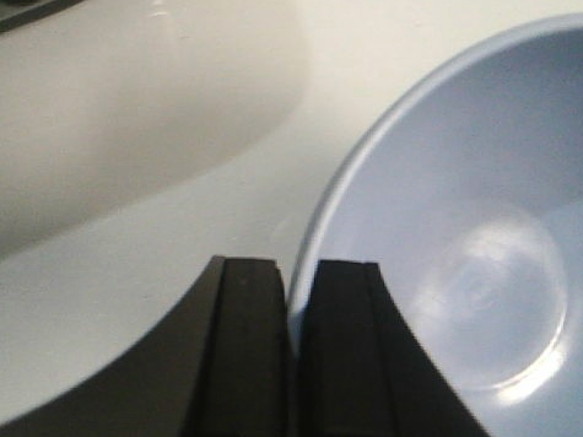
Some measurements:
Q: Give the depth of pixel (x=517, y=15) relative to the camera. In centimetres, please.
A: Depth: 29.5cm.
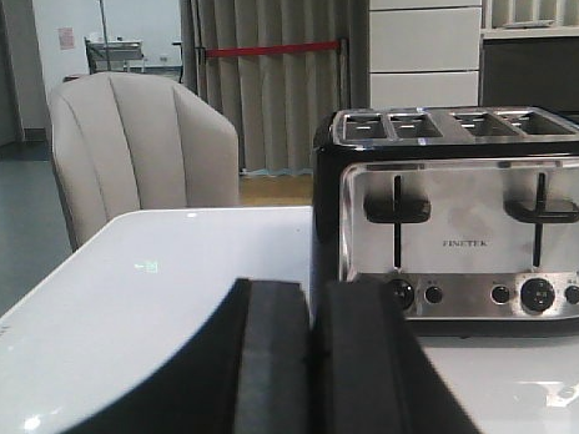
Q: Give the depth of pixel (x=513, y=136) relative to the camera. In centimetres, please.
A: Depth: 50.5cm.
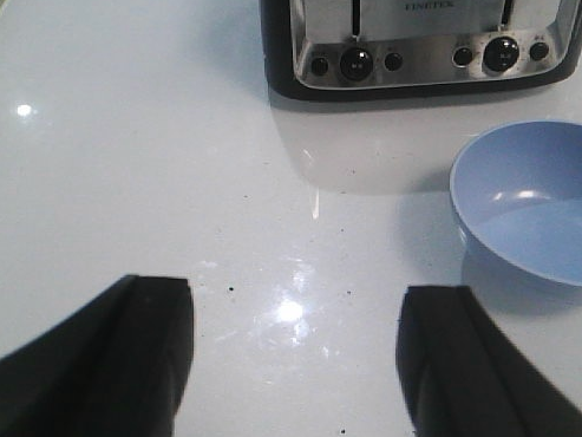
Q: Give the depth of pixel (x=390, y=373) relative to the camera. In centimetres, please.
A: Depth: 34.2cm.
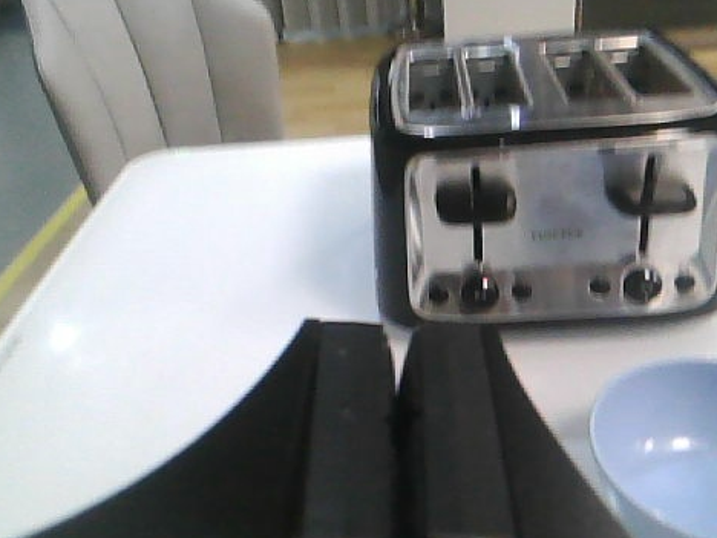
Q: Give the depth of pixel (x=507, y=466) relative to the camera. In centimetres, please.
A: Depth: 8.3cm.
